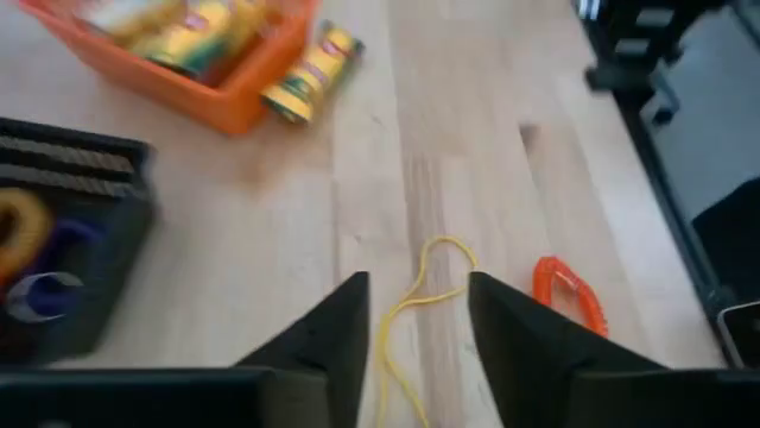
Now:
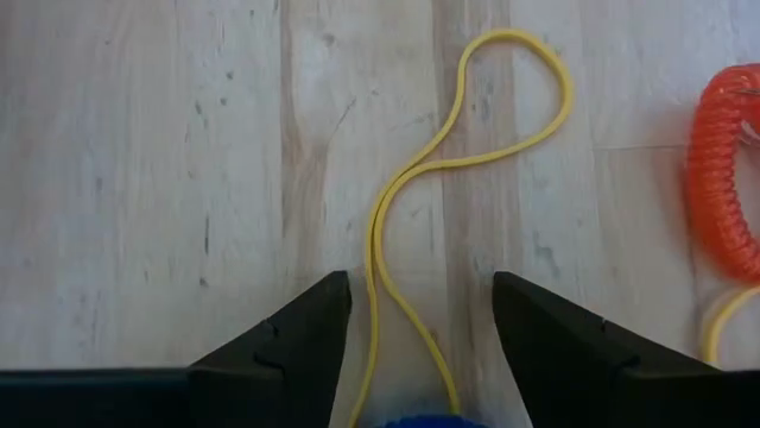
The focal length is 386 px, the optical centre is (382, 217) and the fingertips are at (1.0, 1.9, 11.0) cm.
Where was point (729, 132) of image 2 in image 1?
[547, 286]
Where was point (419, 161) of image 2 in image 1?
[404, 300]
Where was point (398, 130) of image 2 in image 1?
[393, 285]
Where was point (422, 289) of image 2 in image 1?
[409, 373]
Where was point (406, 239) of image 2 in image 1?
[399, 344]
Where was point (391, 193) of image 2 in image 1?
[390, 317]
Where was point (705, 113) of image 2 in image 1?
[538, 276]
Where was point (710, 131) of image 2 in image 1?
[540, 285]
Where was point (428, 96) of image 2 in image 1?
[406, 268]
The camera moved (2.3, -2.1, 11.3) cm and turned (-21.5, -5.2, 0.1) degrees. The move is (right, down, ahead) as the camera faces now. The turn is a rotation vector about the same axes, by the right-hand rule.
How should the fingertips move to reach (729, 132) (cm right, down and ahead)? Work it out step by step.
Same point in image 1: (547, 286)
Lens distortion: small
Without the rotation = (547, 286) rotated by (21.5, 5.2, -0.1) degrees = (591, 139)
Shift in x = 591 − 729 = -138 px
Pixels from centre = 591 − 382 = 209 px
Depth = (focal length × move right − pixels from centre × move ahead) / shift = (386 × 2.3 − 209 × 11.3) / (-138) = (887.8 − 2361.7) / (-138) = -1473.9 / (-138) = 10.7 cm
Right of the camera ≈ 9.8 cm
Down from the camera ≈ -2.4 cm
Offset = (right, down, depth) − fingertips = (9.8, -2.4, 10.7) − (1.0, 1.9, 11.0) = (8.8, -4.3, -0.3) cm
Would the fingertips close on that exact spot? no
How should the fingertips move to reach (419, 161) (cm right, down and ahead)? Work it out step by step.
Same point in image 1: (404, 300)
Lens distortion: small
Without the rotation = (404, 300) rotated by (21.5, 5.2, -0.1) degrees = (439, 153)
Shift in x = 439 − 419 = 20 px
Pixels from centre = 439 − 382 = 57 px
Depth = (focal length × move right − pixels from centre × move ahead) / shift = (386 × 2.3 − 57 × 11.3) / 20 = (887.8 − 644.1) / 20 = 243.7 / 20 = 12.2 cm
Right of the camera = (x − centre x) × depth / focal length = (419 − 382) × 12.2 / 386 = 1.2 cm
Down from the camera = (y − centre y) × depth / focal length = (161 − 217) × 12.2 / 386 = -1.8 cm
Offset = (right, down, depth) − fingertips = (1.2, -1.8, 12.2) − (1.0, 1.9, 11.0) = (0.2, -3.7, 1.2) cm
Would the fingertips close on that exact spot? no
